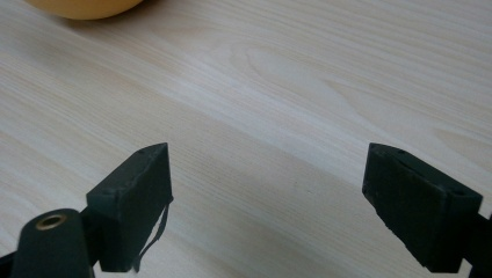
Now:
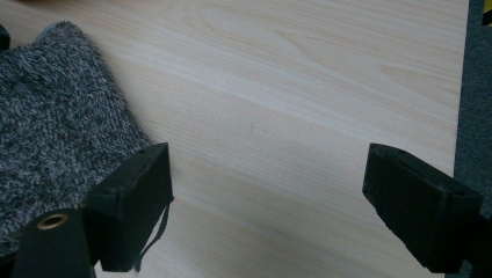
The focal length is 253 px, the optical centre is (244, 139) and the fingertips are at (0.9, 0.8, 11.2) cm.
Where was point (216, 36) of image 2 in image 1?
[262, 81]
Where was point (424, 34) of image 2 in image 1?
[483, 96]
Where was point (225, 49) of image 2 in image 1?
[271, 96]
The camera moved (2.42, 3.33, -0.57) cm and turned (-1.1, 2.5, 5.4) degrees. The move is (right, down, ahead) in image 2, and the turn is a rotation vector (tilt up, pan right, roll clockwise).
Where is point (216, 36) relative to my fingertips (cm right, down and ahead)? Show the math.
Match in image 1: (262, 81)
Lens distortion: small
Without the rotation = (262, 81) rotated by (1.1, -2.5, -5.4) degrees = (245, 75)
Shift in y = 75 - 36 = 39 px
Pixels from centre = 75 - 139 = -64 px
Depth = (focal length * move down - pixels from centre * move ahead) / shift = (253 * 3.33 - (-64) * (-0.57)) / 39 = (842.49 - 36.48) / 39 = 806.01 / 39 = 20.7 cm
Right of the camera = (x - centre x) * depth / focal length = (216 - 244) * 20.7 / 253 = -2.3 cm
Down from the camera = (y - centre y) * depth / focal length = (36 - 139) * 20.7 / 253 = -8.4 cm
Offset = (right, down, depth) - fingertips = (-2.3, -8.4, 20.7) - (0.9, 0.8, 11.2) = (-3.2, -9.2, 9.5) cm
If I closed now, would that point be between the fingertips? no
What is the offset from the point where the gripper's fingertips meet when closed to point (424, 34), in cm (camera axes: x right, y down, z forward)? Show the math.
Match in image 1: (483, 96)
Lens distortion: small
Without the rotation = (483, 96) rotated by (1.1, -2.5, -5.4) degrees = (459, 72)
Shift in y = 72 - 34 = 38 px
Pixels from centre = 72 - 139 = -67 px
Depth = (focal length * move down - pixels from centre * move ahead) / shift = (253 * 3.33 - (-67) * (-0.57)) / 38 = (842.49 - 38.19) / 38 = 804.3 / 38 = 21.2 cm
Right of the camera ~ 15.2 cm
Down from the camera ~ -9.0 cm
Offset = (right, down, depth) - fingertips = (15.2, -9.0, 21.2) - (0.9, 0.8, 11.2) = (14.3, -9.8, 10.0) cm
If I closed now, would that point be between the fingertips? no
